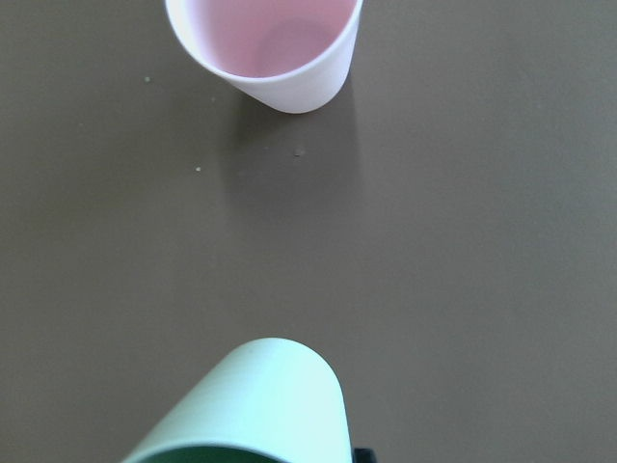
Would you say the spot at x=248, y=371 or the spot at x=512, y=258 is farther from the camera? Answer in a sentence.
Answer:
The spot at x=512, y=258 lies farther out.
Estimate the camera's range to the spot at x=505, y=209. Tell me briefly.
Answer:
0.232 m.
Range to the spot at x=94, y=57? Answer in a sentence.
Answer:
I'd say 0.265 m.
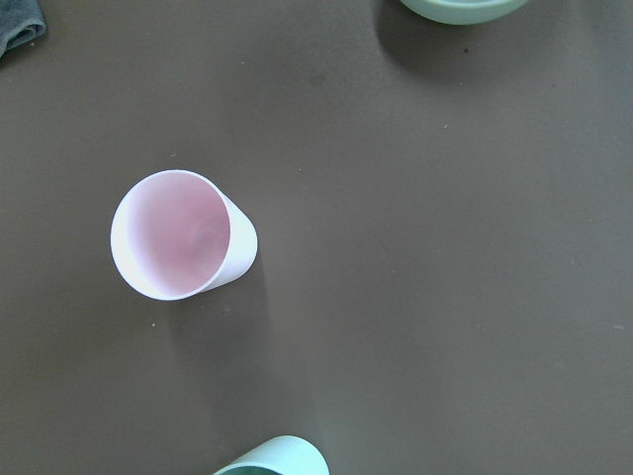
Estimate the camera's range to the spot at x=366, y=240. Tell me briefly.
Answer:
0.330 m.
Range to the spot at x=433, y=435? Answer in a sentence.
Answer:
I'd say 0.308 m.
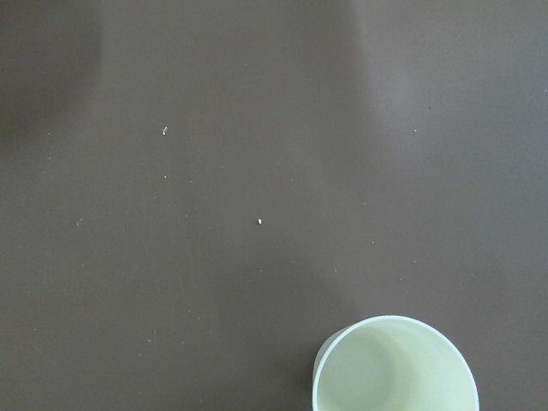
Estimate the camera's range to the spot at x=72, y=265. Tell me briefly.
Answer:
0.275 m.
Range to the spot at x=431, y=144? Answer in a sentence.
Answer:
I'd say 0.305 m.
